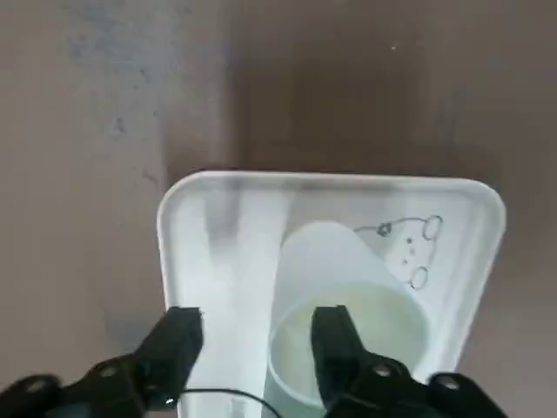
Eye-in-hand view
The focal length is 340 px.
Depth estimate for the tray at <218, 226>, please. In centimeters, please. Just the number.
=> 21.4
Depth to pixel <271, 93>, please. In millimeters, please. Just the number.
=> 186
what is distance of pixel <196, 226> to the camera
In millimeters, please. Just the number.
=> 213
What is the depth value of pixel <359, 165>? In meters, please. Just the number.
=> 0.206
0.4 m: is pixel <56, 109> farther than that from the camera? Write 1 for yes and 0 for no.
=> 0
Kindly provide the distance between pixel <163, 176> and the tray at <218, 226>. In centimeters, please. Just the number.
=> 4.6
